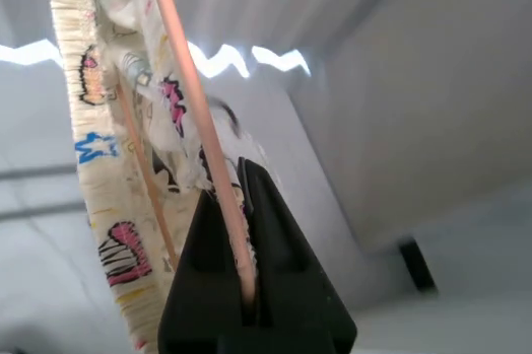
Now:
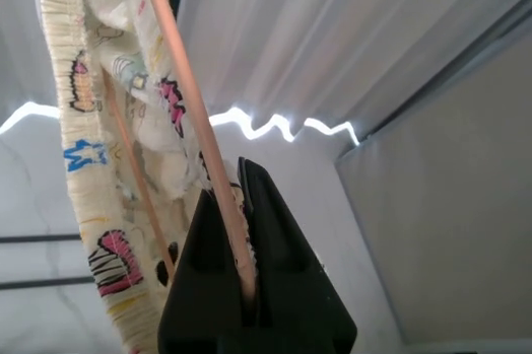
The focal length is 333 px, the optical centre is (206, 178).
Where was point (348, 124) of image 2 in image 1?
[296, 52]
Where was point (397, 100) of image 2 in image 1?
[339, 22]
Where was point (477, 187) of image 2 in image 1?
[408, 88]
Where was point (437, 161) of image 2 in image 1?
[374, 72]
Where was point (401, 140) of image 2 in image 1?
[344, 58]
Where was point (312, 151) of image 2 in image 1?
[265, 80]
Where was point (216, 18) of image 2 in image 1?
out of view
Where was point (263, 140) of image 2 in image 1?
[217, 73]
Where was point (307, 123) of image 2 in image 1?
[256, 52]
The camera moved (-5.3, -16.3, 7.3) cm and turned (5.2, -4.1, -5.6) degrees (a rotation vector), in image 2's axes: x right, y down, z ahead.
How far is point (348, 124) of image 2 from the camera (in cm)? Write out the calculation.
Match in image 1: (296, 52)
Lens distortion: small
Corrected for the turn = (296, 52) rotated by (-5.2, 4.1, 5.6) degrees = (330, 93)
Disparity in y = 93 - 124 = -31 px
Pixels from centre = 93 - 178 = -85 px
Depth = (focal length × move down - pixels from centre × move ahead) / disparity = (333 × (-16.3) - (-85) × 7.3) / (-31) = (-5427.9 - (-620.5)) / (-31) = -4807.4 / (-31) = 155.1 cm
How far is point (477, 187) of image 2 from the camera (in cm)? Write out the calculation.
Match in image 1: (408, 88)
Lens distortion: small
Corrected for the turn = (408, 88) rotated by (-5.2, 4.1, 5.6) degrees = (445, 138)
Disparity in y = 138 - 187 = -49 px
Pixels from centre = 138 - 178 = -40 px
Depth = (focal length × move down - pixels from centre × move ahead) / disparity = (333 × (-16.3) - (-40) × 7.3) / (-49) = (-5427.9 - (-292)) / (-49) = -5135.9 / (-49) = 104.8 cm
